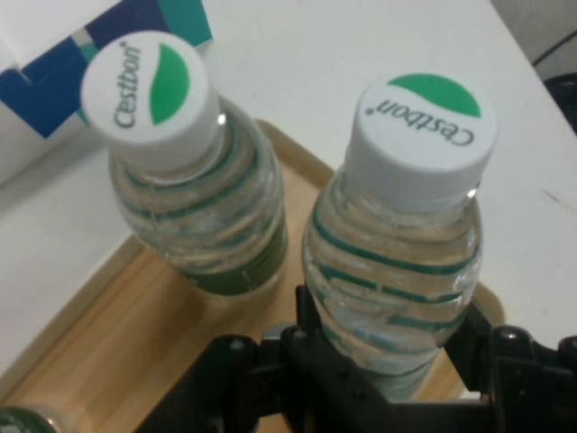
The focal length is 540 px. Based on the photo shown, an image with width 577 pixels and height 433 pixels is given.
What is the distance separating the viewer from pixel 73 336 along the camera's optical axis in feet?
0.990

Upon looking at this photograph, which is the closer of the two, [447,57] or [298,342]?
[298,342]

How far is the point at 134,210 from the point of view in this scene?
16.7cm

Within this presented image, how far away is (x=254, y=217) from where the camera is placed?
184 mm

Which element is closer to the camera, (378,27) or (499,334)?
(499,334)

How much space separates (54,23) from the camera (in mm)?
275

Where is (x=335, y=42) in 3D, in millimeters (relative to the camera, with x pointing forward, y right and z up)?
(348, 30, 110)

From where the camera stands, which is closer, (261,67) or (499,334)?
(499,334)

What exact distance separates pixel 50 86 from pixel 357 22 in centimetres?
18.9

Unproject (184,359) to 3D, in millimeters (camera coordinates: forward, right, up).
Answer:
(296, -57, -78)

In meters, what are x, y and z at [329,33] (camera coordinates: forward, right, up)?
(0.349, 0.026, 0.116)

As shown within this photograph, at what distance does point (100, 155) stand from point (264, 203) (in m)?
0.184

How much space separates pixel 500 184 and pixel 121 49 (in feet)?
0.834

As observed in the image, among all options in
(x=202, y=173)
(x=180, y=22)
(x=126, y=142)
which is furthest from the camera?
(x=180, y=22)

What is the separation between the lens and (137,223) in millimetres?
175

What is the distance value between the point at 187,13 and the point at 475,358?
245mm

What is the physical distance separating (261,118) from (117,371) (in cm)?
16.6

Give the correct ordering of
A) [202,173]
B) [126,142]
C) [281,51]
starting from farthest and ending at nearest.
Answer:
[281,51] → [202,173] → [126,142]

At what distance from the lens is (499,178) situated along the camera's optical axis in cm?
32.2

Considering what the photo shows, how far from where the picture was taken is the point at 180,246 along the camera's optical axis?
0.182m

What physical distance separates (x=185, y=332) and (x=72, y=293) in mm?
69

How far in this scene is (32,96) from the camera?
0.280 m

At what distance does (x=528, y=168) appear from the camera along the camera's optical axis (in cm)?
32.4
